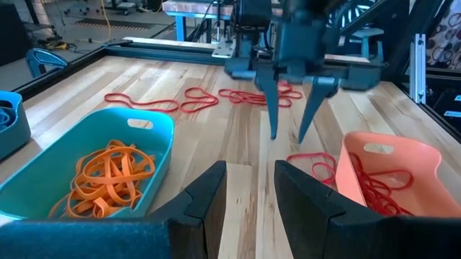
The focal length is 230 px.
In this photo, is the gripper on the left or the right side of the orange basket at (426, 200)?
Left

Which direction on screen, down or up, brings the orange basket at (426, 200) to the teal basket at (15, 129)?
Up

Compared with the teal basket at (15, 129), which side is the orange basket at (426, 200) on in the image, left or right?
Right

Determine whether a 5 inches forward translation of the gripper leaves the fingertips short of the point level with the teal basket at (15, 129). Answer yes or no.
Yes

